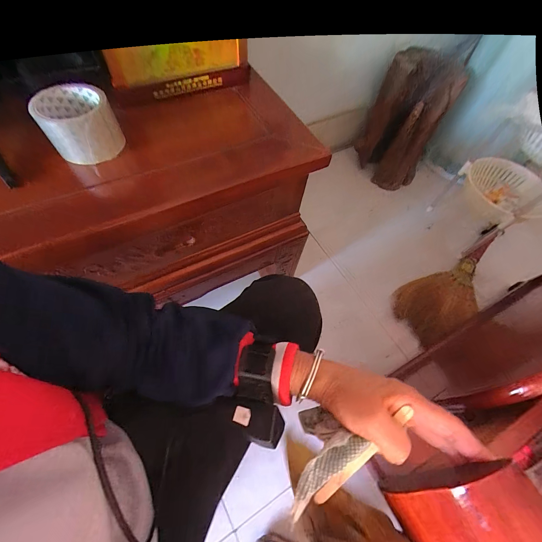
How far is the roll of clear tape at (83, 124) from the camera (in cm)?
37.1
